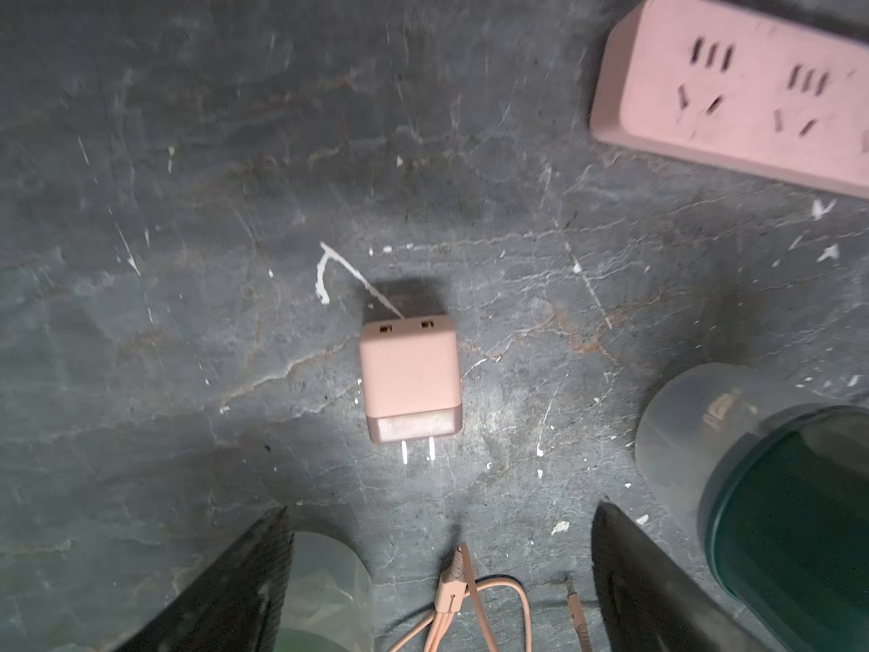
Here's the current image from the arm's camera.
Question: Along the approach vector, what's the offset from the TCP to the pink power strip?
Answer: 10.2 cm

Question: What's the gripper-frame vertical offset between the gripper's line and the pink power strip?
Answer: up 9.8 cm

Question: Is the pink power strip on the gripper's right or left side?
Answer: right

